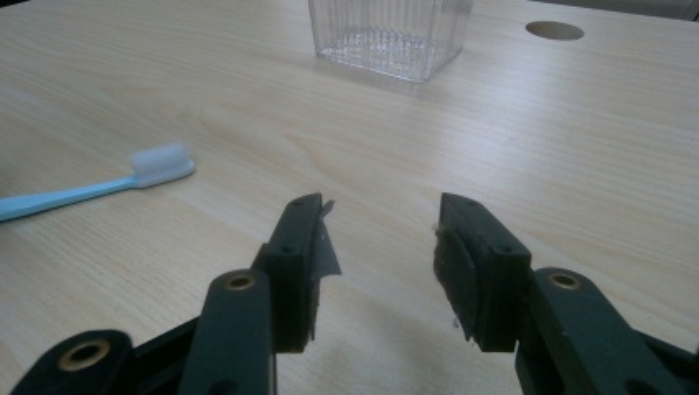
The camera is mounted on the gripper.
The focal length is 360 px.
**How far is the toothbrush at [99, 191] from where the picture was taken, in centimetres?**
I'd estimate 18.4 cm.

**Which is closest to the camera between the point at [243, 107] and the point at [253, 308]?**
The point at [253, 308] is closer.

**Along the viewing direction, how far away is the point at [404, 152], in centimetres?**
Around 20.3 cm.

**between the point at [442, 155] and the point at [106, 79] which is further from camera**
I'd go with the point at [106, 79].

**depth of the point at [604, 79]
Give it in centimetres.**
About 25.2 cm from the camera.

